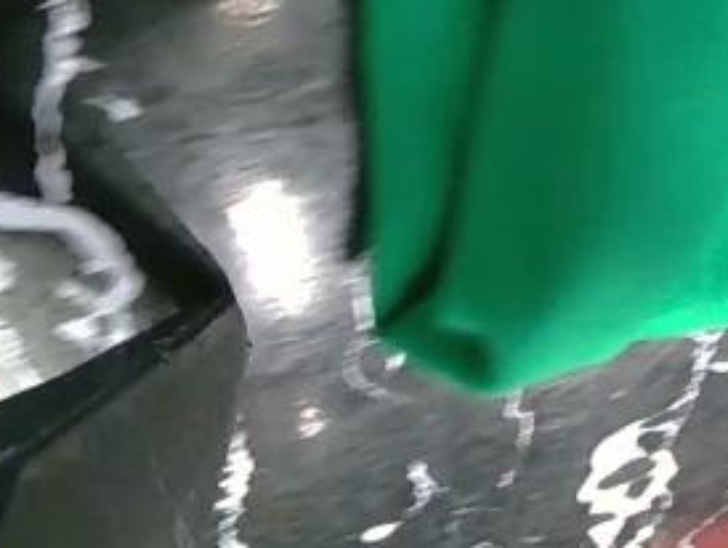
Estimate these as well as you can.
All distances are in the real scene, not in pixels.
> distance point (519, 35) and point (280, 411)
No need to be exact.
I'd say 86mm.
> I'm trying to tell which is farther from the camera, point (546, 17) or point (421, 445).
Point (421, 445) is farther.
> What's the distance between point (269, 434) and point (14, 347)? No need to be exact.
Close to 49mm.
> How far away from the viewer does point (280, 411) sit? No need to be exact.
It's roughly 177mm from the lens.
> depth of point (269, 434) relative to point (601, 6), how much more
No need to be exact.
That's about 73mm.
